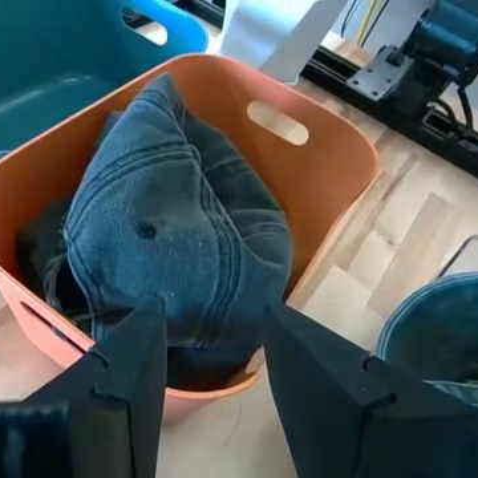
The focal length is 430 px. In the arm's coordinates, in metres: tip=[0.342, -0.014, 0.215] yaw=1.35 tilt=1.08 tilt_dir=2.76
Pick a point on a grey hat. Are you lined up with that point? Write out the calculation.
Grey hat: pixel (178, 226)
Spot straight below the gripper: below the image
Gap right in the image ≈ 0.005 m
Gap up in the image ≈ 0.087 m
Image right, in the arm's axes = (cos(yaw), sin(yaw)) = (cos(1.35), sin(1.35)) = (0.219, 0.976)
Image up, in the arm's axes = (-sin(yaw), cos(yaw)) = (-0.976, 0.219)
Move = gap right × image right + gap up × image up = 0.005 × (0.219, 0.976) + 0.087 × (-0.976, 0.219) = (-0.084, 0.024) m
New position = tip + move = (0.342, -0.014) + (-0.084, 0.024) = (0.258, 0.010) m
Length of the move = √((-0.084)² + 0.024²) = 0.087 m
Lined up (within 0.02 m)? 0.087 ≥ 0.02, so no
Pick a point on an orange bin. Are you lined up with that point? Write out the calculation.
Orange bin: pixel (337, 148)
Spot straight below the gripper: below the image
Gap right in the image ≈ 0.156 m
Gap up in the image ≈ 0.246 m
Image right, in the arm's axes = (cos(yaw), sin(yaw)) = (cos(1.35), sin(1.35)) = (0.219, 0.976)
Image up, in the arm's axes = (-sin(yaw), cos(yaw)) = (-0.976, 0.219)
Move = gap right × image right + gap up × image up = 0.156 × (0.219, 0.976) + 0.246 × (-0.976, 0.219) = (-0.206, 0.206) m
New position = tip + move = (0.342, -0.014) + (-0.206, 0.206) = (0.136, 0.192) m
Length of the move = √((-0.206)² + 0.206²) = 0.291 m
Lined up (within 0.02 m)? 0.291 ≥ 0.02, so no
